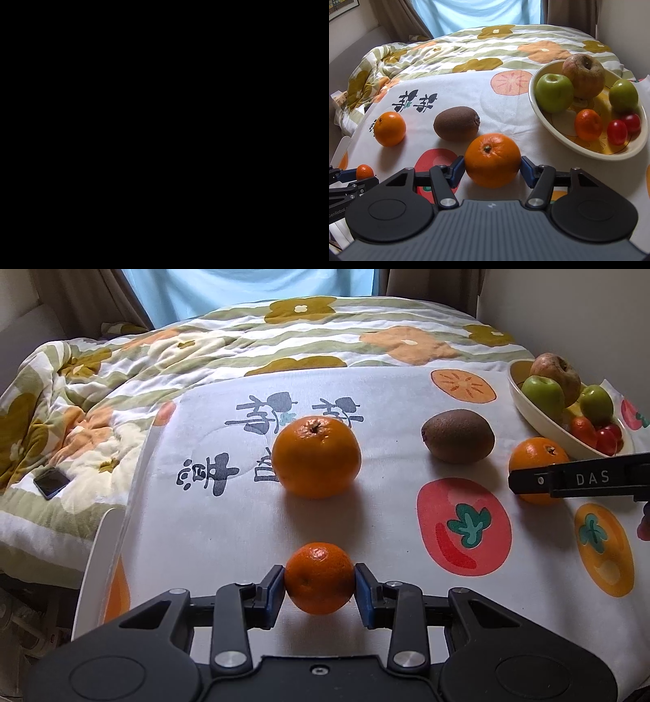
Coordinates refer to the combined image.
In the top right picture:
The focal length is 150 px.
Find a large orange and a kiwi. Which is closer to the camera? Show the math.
Large orange: pixel (492, 159), depth ≈ 11.8 cm
Kiwi: pixel (456, 123), depth ≈ 18.5 cm
Depths: 11.8 < 18.5
Answer: large orange
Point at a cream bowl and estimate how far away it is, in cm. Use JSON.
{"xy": [550, 128], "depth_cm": 15.1}
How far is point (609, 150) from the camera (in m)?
0.146
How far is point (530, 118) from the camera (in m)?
0.209
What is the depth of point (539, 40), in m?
0.788
